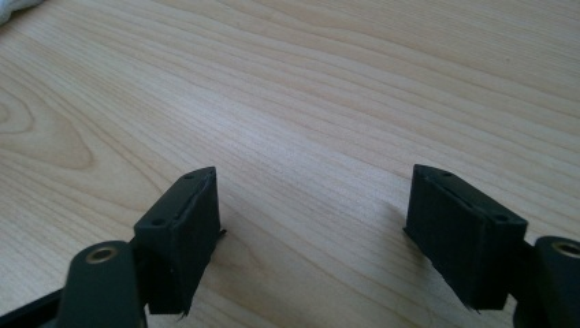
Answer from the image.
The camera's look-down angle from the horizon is 60°.
